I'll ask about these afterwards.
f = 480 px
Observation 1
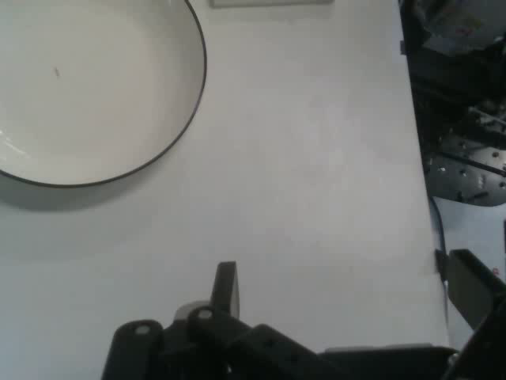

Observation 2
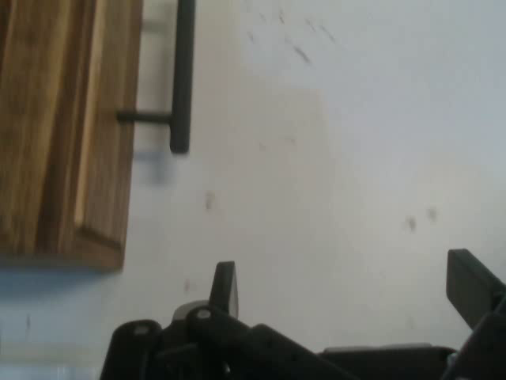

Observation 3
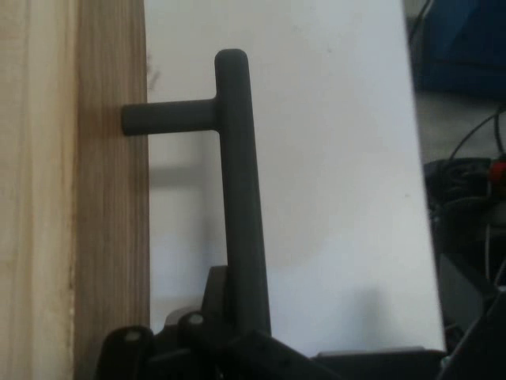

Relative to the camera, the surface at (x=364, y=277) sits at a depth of 0.255 metres.
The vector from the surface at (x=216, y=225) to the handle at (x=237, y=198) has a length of 0.099 metres.
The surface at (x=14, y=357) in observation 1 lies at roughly 0.316 metres from the camera.
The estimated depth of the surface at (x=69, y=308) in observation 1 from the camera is 0.328 metres.
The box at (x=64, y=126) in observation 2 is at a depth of 0.289 metres.
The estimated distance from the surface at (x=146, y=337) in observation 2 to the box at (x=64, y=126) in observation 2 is 0.207 metres.
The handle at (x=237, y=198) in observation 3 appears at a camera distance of 0.167 metres.
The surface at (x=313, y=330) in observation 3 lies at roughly 0.250 metres from the camera.
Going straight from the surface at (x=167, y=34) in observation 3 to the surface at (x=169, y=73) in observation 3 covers 0.026 metres.
